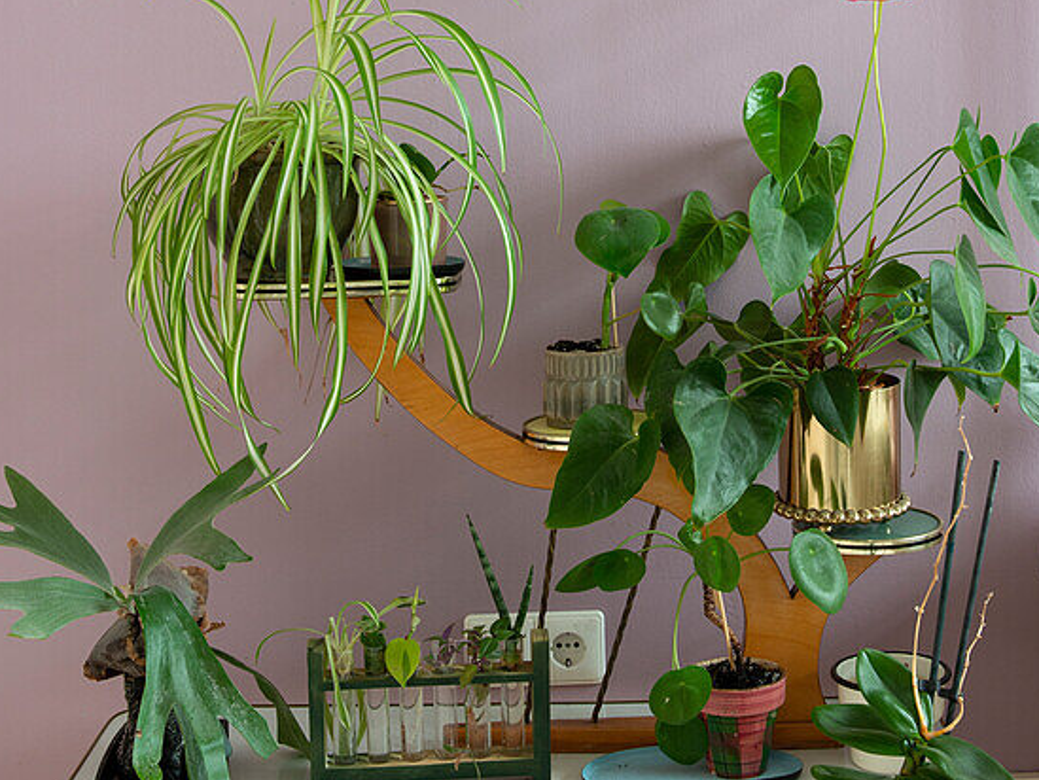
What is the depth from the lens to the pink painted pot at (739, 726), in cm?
189.4
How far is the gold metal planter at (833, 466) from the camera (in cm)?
189.6
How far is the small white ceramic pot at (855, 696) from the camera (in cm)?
200.0
